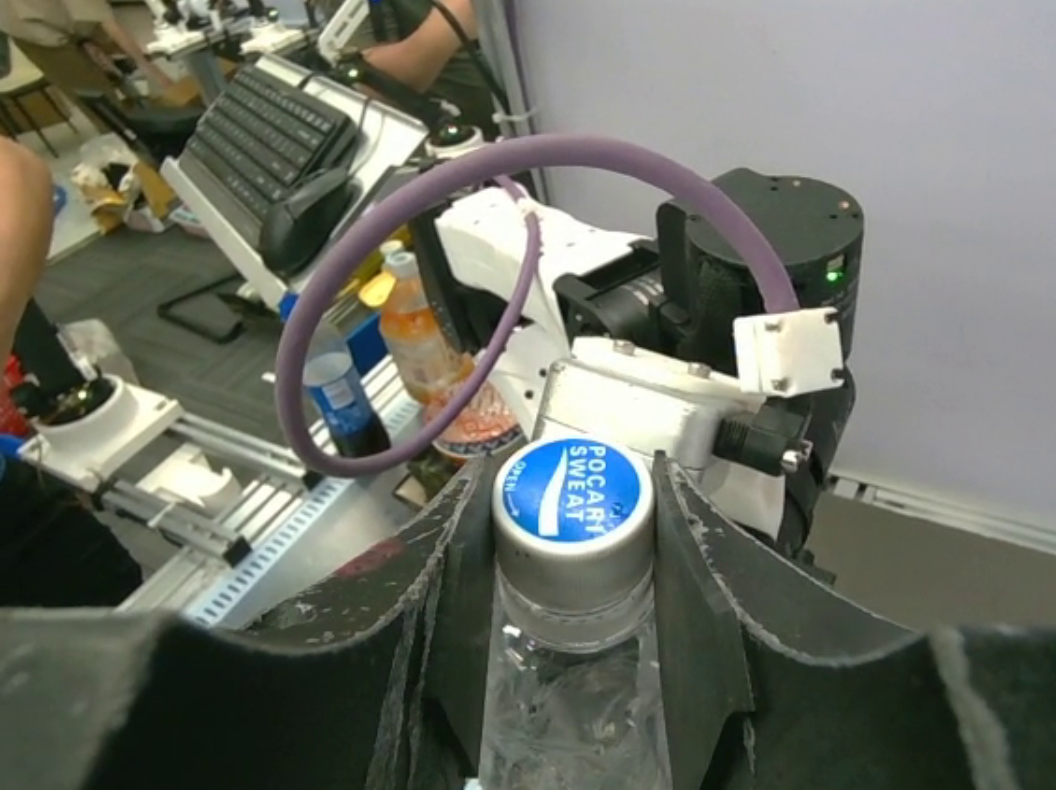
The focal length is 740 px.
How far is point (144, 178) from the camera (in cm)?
318.0
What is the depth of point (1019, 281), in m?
0.60
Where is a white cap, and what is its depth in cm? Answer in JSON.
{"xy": [574, 536], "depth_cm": 12.3}
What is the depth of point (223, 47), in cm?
278.6
